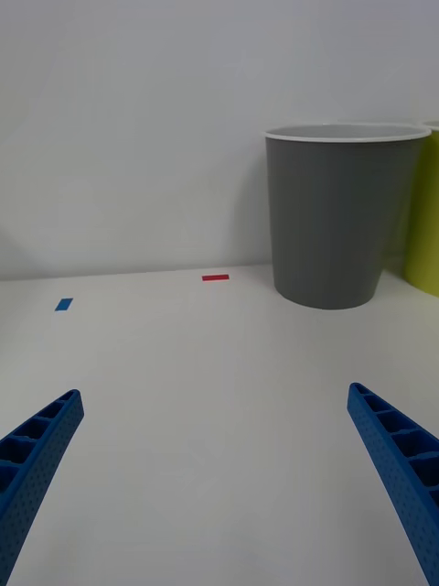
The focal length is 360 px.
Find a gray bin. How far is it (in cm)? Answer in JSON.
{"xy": [337, 220], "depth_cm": 43.3}
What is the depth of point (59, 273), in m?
0.656
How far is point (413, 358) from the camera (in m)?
0.407
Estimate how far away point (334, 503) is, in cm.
26.5
